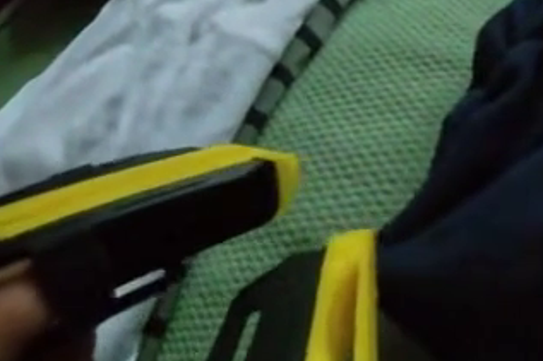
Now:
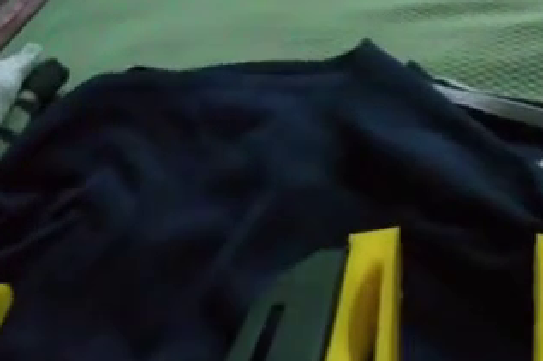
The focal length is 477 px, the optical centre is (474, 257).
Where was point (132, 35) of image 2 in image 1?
out of view
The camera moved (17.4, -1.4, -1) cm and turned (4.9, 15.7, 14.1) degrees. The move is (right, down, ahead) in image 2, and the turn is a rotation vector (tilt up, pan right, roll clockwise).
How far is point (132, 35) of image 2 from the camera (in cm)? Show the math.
Same point in image 1: out of view, so can't triangulate
Depth by eye ~ 38.9 cm
